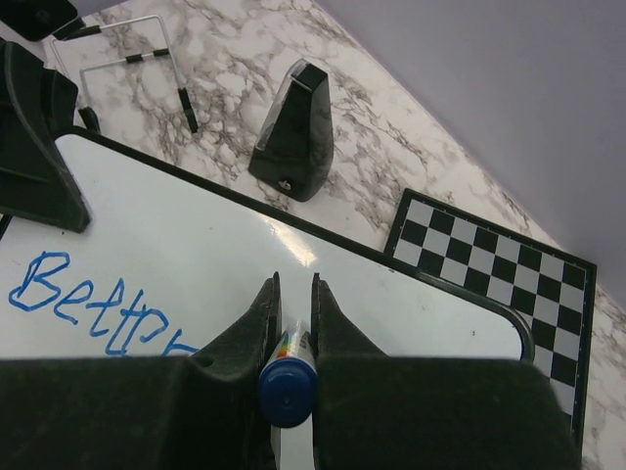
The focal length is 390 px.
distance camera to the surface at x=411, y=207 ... 58.4cm.
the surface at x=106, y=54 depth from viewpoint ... 65.2cm.
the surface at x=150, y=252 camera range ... 21.3cm.
